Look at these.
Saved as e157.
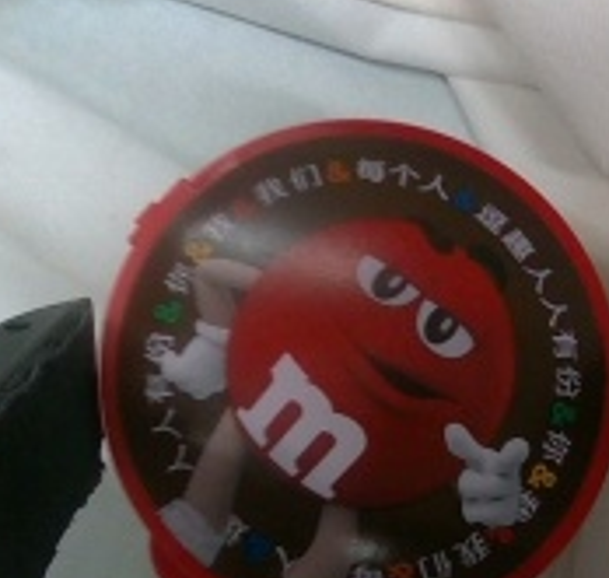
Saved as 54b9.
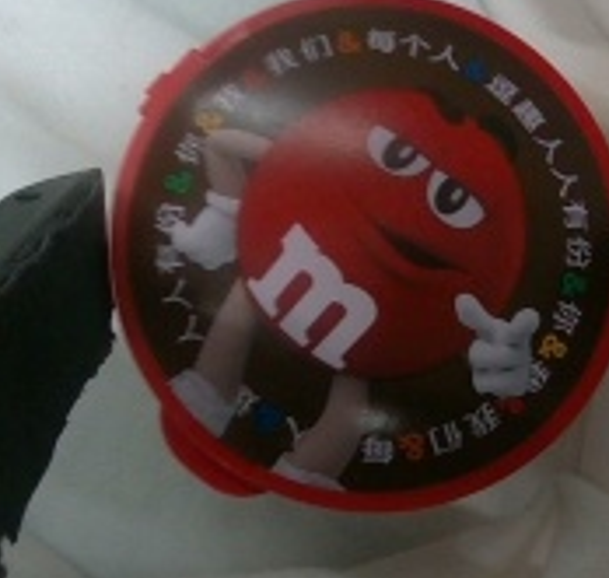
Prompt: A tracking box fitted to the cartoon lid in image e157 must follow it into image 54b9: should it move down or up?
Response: up

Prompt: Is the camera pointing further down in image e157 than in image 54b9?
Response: no

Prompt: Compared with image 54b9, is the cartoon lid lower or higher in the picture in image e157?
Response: lower

